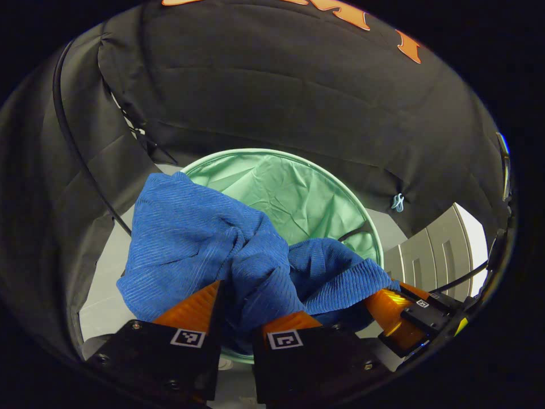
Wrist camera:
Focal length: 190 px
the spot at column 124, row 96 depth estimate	42.5 cm
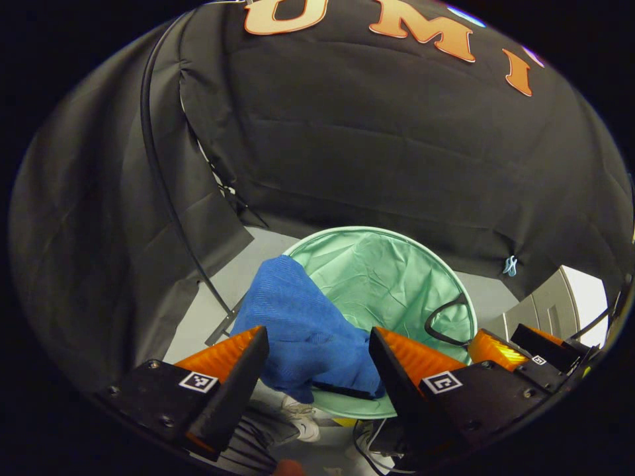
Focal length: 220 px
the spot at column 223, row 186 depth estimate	84.9 cm
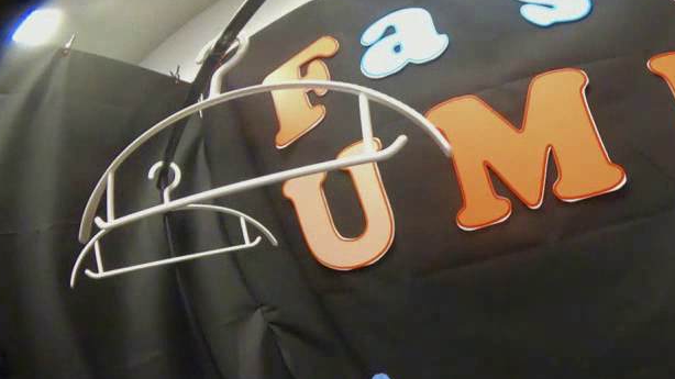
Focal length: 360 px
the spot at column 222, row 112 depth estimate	114.6 cm
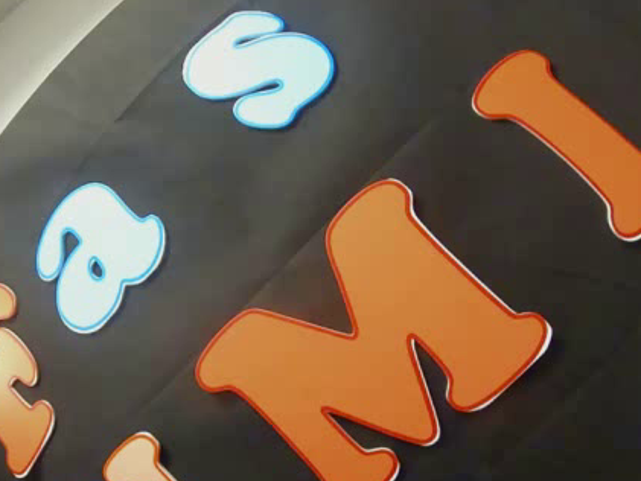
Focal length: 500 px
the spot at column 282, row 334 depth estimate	61.4 cm
